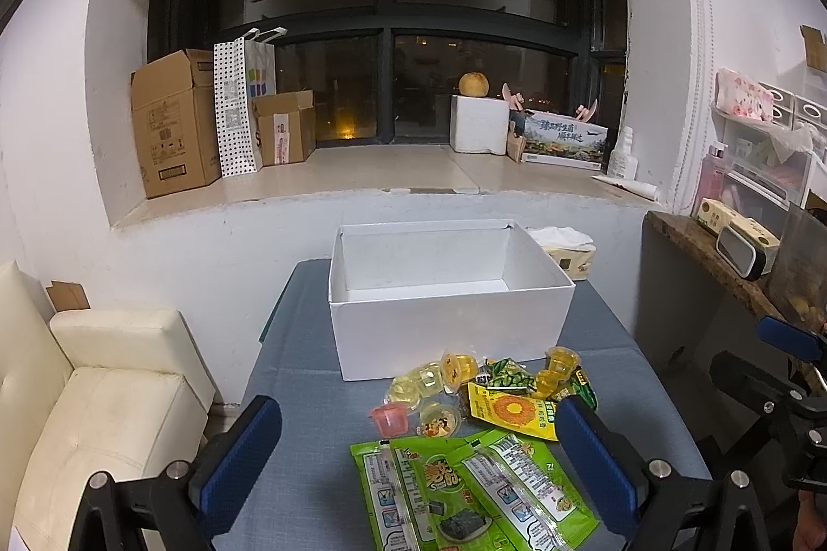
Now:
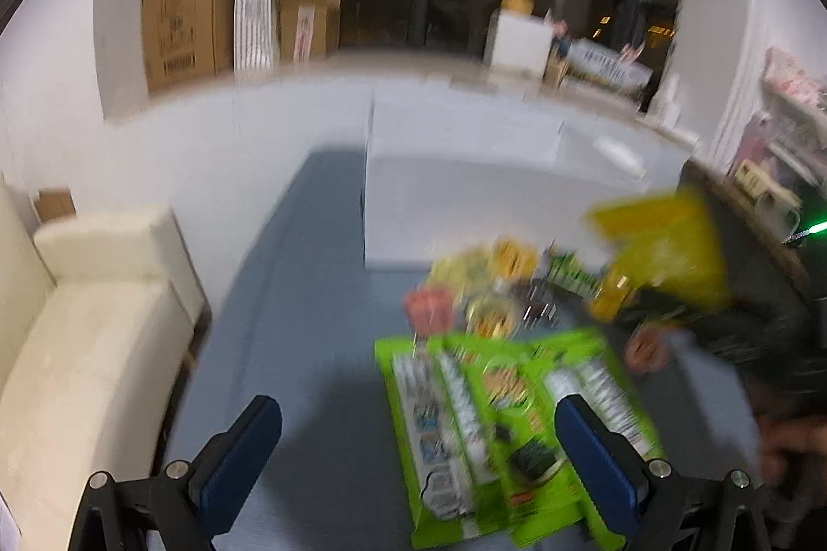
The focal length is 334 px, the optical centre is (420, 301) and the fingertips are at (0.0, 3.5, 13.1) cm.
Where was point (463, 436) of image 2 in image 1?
[412, 509]
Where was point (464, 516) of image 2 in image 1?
out of view
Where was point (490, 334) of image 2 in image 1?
[435, 434]
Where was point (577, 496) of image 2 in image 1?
[502, 549]
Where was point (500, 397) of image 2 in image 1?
[438, 482]
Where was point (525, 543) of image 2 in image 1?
out of view
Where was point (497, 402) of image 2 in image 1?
[436, 485]
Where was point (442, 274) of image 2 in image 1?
[401, 387]
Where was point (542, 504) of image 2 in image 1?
out of view
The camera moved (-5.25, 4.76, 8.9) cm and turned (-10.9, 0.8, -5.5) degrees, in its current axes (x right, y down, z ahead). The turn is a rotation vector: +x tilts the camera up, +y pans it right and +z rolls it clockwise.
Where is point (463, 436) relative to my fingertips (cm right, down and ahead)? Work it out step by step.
In image 1: (412, 509)
Lens distortion: too large to triangulate
Depth by eye ≈ 19.1 cm
Right of the camera ≈ 2.6 cm
Down from the camera ≈ 8.3 cm
Offset = (right, down, depth) − fingertips = (2.6, 8.3, 19.1) − (0.0, 3.5, 13.1) = (2.6, 4.8, 6.0) cm
If I closed now, would that point be between the fingertips? no
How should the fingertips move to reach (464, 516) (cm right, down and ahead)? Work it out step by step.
In image 1: out of view, so can't triangulate
Depth by eye ≈ 16.4 cm
Right of the camera ≈ 2.5 cm
Down from the camera ≈ 12.5 cm
Offset = (right, down, depth) − fingertips = (2.5, 12.5, 16.4) − (0.0, 3.5, 13.1) = (2.5, 9.0, 3.3) cm
If I closed now, would that point be between the fingertips? no
